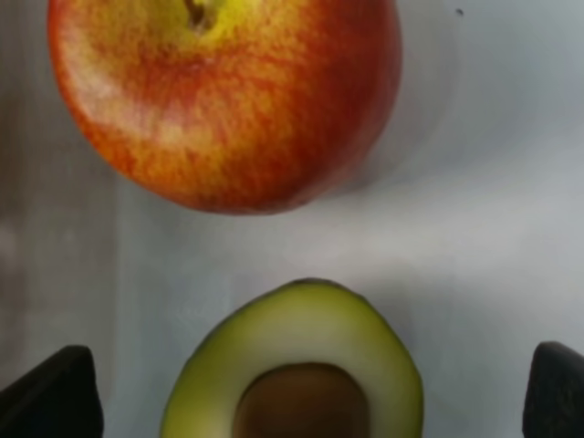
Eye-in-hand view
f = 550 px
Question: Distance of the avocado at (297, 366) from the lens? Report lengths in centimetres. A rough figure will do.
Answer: Around 13 cm.

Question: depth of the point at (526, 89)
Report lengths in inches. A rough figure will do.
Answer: Around 6 in.

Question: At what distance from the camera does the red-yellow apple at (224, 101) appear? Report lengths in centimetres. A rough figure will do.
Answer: Around 10 cm.

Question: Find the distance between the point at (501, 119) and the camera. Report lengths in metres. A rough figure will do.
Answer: Around 0.16 m.

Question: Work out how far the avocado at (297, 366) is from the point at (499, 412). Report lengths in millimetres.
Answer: Around 71 mm.

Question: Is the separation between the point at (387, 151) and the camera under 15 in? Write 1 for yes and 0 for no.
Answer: 1

